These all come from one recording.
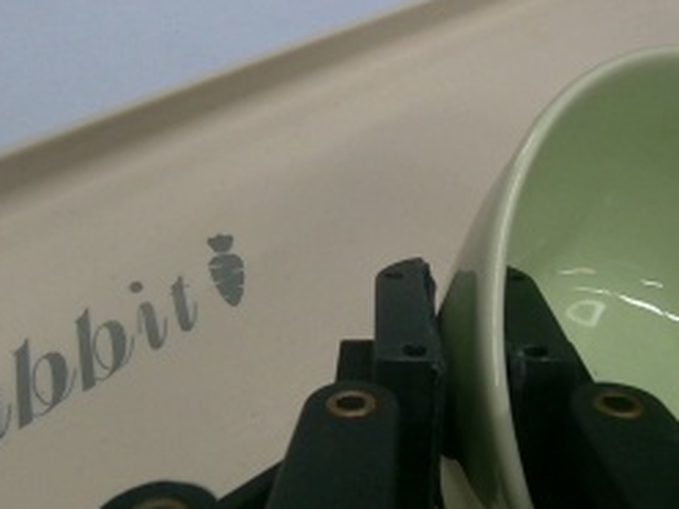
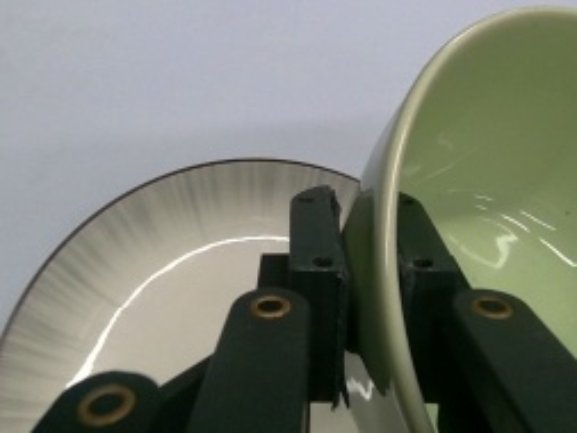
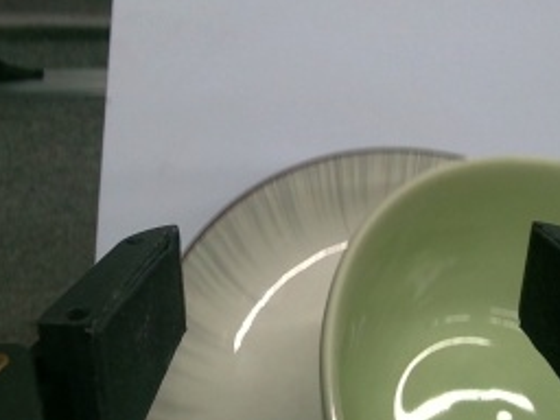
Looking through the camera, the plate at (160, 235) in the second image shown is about 20.9 cm away.
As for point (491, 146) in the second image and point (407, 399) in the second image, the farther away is point (491, 146) in the second image.
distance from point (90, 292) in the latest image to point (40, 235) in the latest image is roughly 90.9 cm
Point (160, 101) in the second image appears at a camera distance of 27.1 cm.
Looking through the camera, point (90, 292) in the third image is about 7.2 cm away.
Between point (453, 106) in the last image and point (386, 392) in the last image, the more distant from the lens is point (453, 106) in the last image.
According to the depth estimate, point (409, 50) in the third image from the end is 20.5 cm from the camera.
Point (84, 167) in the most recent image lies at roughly 99.3 cm from the camera.
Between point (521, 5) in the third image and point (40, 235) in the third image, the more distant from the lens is point (40, 235) in the third image.
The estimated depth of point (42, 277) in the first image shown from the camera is 14.2 cm.
